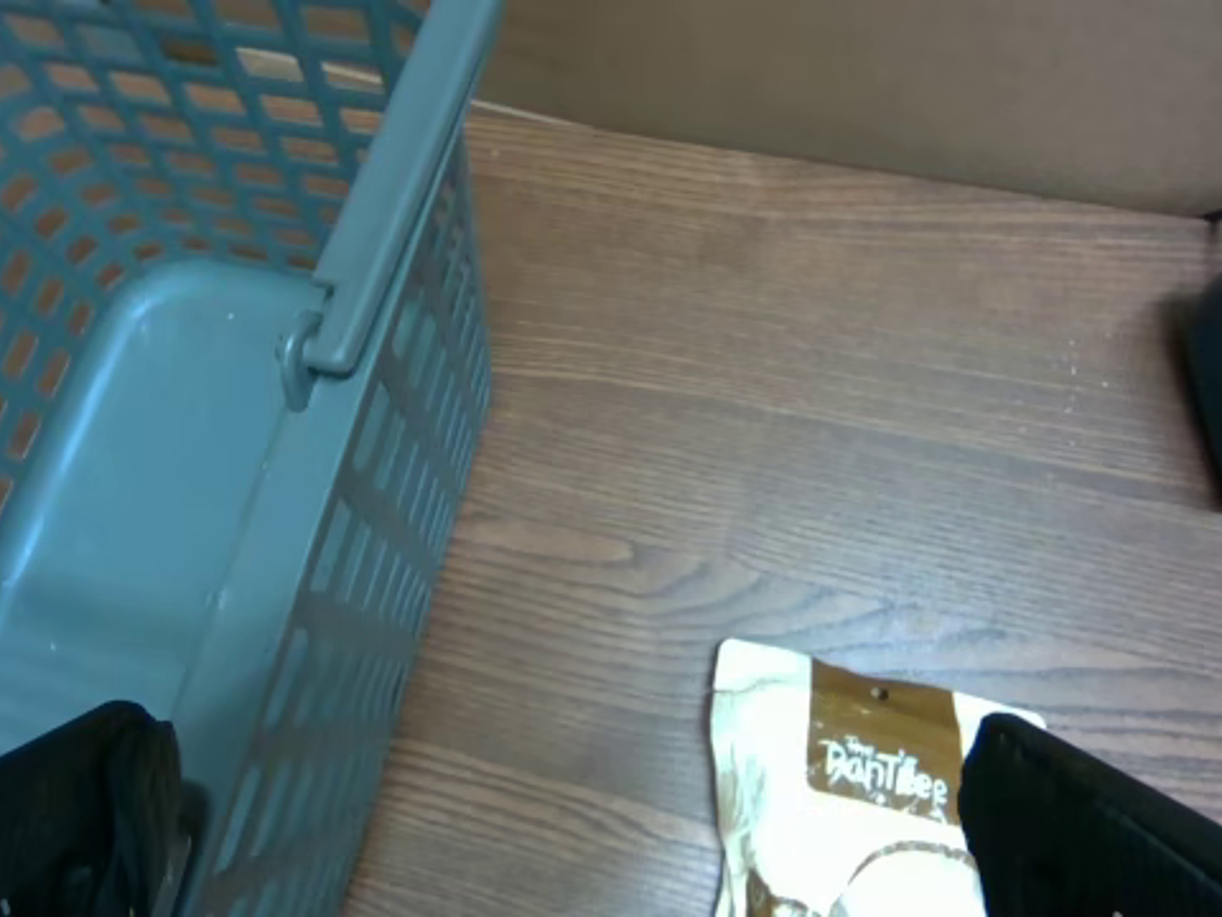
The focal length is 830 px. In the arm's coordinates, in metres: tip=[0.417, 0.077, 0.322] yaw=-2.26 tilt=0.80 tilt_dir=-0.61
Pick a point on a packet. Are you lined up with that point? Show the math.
Packet: at (838, 742)
Where the gripper would land if lowered vertically: (601, 754)
Offset right in the picture ≈ 0.107 m
Offset up in the picture ≈ 0.007 m
Picture right, in the arm's axes = (cos(yaw), sin(yaw)) = (cos(-2.26), sin(-2.26)) = (-0.636, -0.772)
Picture up, in the arm's axes = (-sin(yaw), cos(yaw)) = (0.772, -0.636)
Move = offset right * picture right + offset up * picture up = 0.107 * (-0.636, -0.772) + 0.007 * (0.772, -0.636) = (-0.063, -0.087) m
New position = tip + move = (0.417, 0.077) + (-0.063, -0.087) = (0.354, -0.010) m
Length of the move = sqrt((-0.063)^2 + (-0.087)^2) = 0.107 m
Lined up (within 0.02 m)? 0.107 >= 0.02, so no
